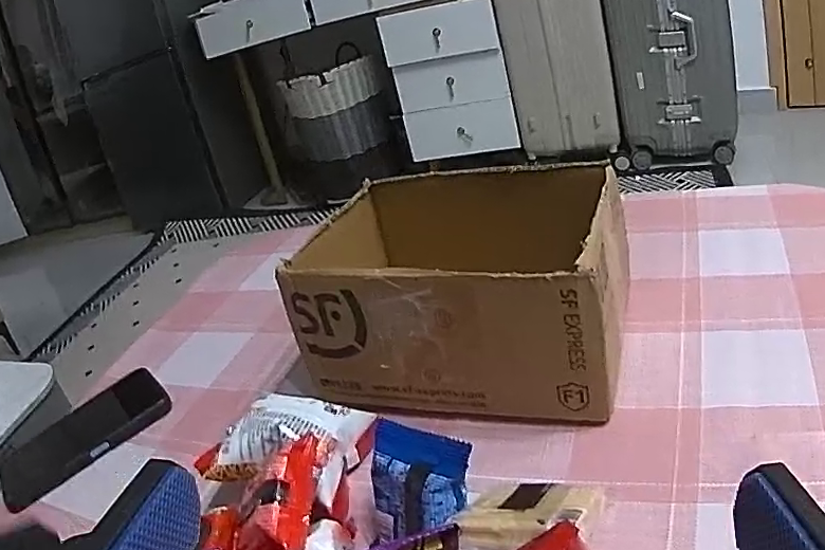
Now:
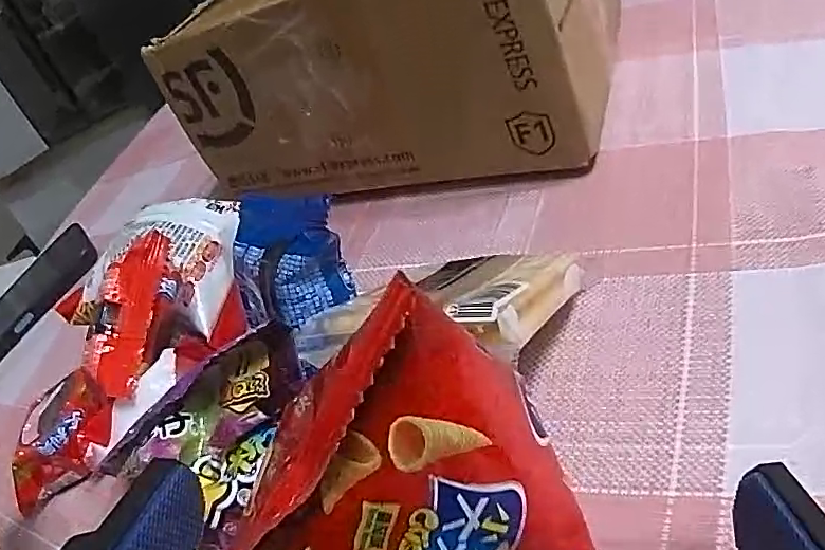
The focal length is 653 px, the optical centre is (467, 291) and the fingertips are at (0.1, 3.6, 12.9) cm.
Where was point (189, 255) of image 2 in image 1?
[321, 448]
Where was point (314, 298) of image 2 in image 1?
[447, 503]
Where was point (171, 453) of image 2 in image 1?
out of view
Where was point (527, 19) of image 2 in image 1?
[589, 328]
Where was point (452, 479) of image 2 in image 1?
out of view
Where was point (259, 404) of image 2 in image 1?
out of view
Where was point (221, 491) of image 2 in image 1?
out of view
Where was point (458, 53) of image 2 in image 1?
[537, 340]
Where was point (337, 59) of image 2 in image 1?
[448, 327]
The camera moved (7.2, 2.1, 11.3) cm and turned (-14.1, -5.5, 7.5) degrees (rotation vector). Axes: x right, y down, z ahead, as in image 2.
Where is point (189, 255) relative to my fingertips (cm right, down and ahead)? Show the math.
Same point in image 1: (321, 448)
Lens distortion: large, but it mostly cancels out here
With the camera's turn undone = (321, 448) rotated by (14.1, 5.5, -7.5) degrees = (400, 296)
Disparity in x = 400 − 189 = 211 px
Pixels from centre = 400 − 467 = -67 px
Depth = (focal length × move right − pixels from centre × move ahead) / disparity = (653 × 7.2 − (-67) × 11.3) / 211 = (4701.6 − (-757.1)) / 211 = 5458.7 / 211 = 25.9 cm
Right of the camera ≈ -11.8 cm
Down from the camera ≈ -1.5 cm
From the fingertips = (right, down, depth) − fingertips = (-11.8, -1.5, 25.9) − (0.1, 3.6, 12.9) = (-11.9, -5.1, 13.0) cm
Between the fingers? no
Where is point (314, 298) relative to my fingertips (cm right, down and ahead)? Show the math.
Same point in image 1: (447, 503)
Lens distortion: small
With the camera's turn undone = (447, 503) rotated by (14.1, 5.5, -7.5) degrees = (526, 333)
Disparity in x = 526 − 314 = 212 px
Pixels from centre = 526 − 467 = 59 px
Depth = (focal length × move right − pixels from centre × move ahead) / disparity = (653 × 7.2 − 59 × 11.3) / 212 = (4701.6 − 666.7) / 212 = 4034.9 / 212 = 19.0 cm
Right of the camera = (x − centre x) × depth / focal length = (314 − 467) × 19.0 / 653 = -4.5 cm
Down from the camera = (y − centre y) × depth / focal length = (298 − 291) × 19.0 / 653 = 0.2 cm
From the fingertips = (right, down, depth) − fingertips = (-4.5, 0.2, 19.0) − (0.1, 3.6, 12.9) = (-4.6, -3.4, 6.1) cm
Between the fingers? no
